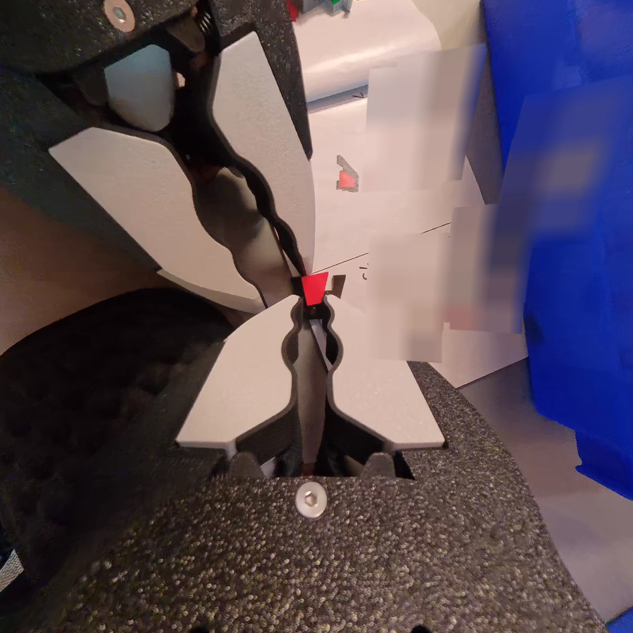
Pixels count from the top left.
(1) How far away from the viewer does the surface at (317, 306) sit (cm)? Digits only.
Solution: 15
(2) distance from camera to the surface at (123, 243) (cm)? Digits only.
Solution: 8
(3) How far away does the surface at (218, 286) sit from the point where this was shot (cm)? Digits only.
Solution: 11
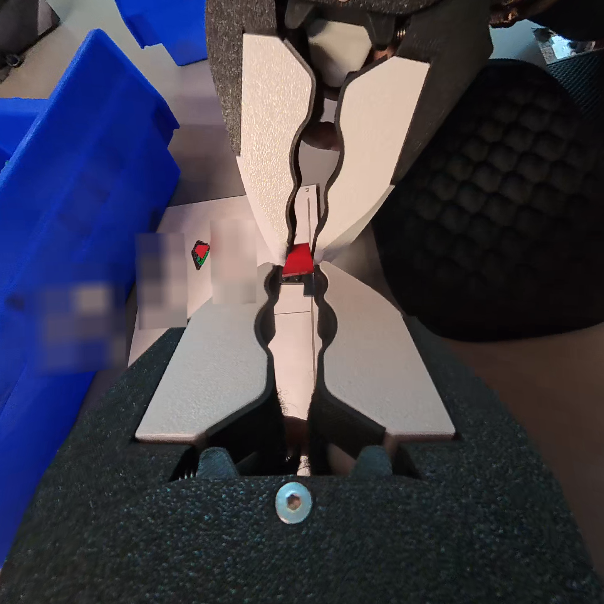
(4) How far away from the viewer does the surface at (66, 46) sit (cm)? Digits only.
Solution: 34
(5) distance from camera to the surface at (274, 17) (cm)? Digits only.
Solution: 10
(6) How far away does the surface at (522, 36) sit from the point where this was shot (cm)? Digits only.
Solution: 22
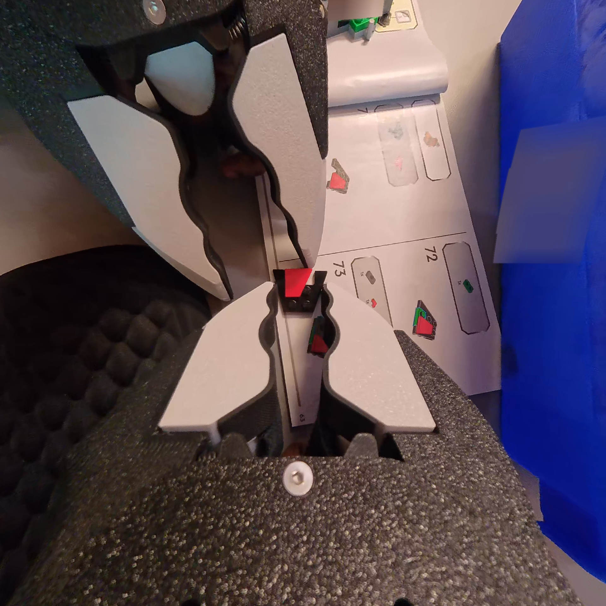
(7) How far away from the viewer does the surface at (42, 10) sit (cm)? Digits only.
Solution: 7
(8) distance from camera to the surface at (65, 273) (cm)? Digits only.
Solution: 13
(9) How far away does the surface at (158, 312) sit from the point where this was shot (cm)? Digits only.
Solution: 13
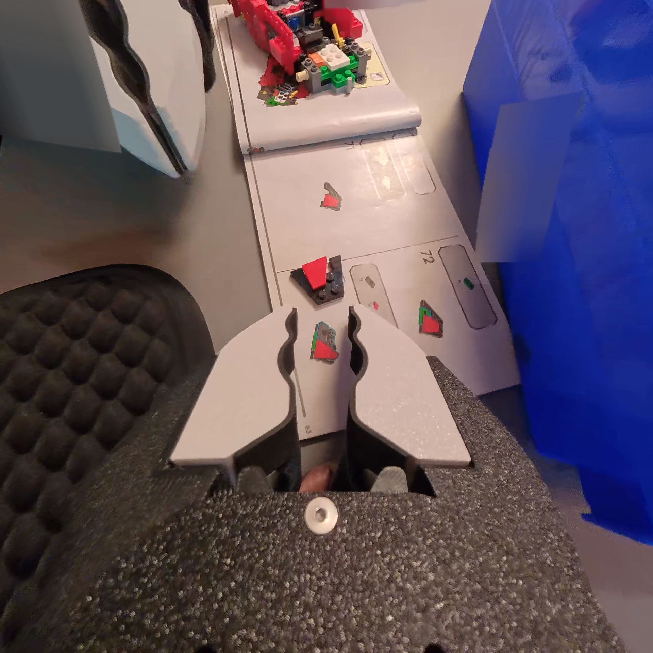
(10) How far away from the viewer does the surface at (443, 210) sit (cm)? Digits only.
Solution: 18
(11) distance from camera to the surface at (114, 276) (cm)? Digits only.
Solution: 14
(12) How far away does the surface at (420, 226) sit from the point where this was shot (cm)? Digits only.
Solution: 18
